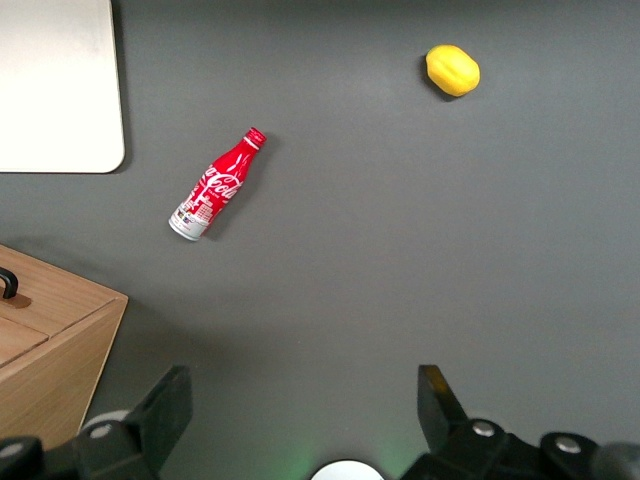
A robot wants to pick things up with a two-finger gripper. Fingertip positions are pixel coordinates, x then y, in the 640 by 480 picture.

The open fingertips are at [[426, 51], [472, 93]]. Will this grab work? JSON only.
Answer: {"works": true}

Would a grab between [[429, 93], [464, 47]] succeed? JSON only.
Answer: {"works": true}

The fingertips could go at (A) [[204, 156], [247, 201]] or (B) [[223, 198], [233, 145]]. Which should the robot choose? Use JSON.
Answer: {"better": "A", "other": "finger_hits_object"}

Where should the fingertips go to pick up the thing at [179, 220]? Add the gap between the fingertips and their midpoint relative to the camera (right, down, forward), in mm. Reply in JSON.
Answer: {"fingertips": [[202, 167], [240, 199]], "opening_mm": 71, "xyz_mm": [-152, -84, 568]}

